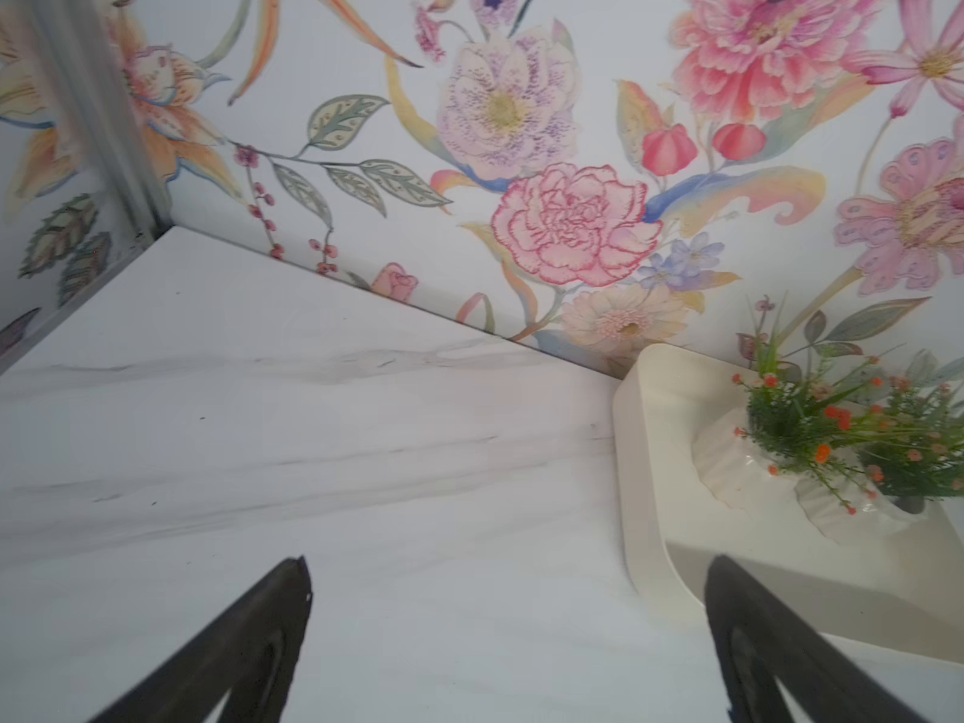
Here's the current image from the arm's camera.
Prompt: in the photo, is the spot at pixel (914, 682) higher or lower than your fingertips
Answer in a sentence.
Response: In the photo, the spot at pixel (914, 682) appears lower than the fingertips.

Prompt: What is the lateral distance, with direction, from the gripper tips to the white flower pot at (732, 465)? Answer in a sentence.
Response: Lining my fingers up with the white flower pot at (732, 465) takes a sideways move of 23.4 cm to the right.

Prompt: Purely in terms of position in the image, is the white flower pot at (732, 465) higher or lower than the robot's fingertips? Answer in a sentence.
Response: In the image, the white flower pot at (732, 465) appears higher than the robot's fingertips.

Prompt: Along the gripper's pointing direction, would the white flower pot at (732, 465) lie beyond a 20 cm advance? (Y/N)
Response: Y

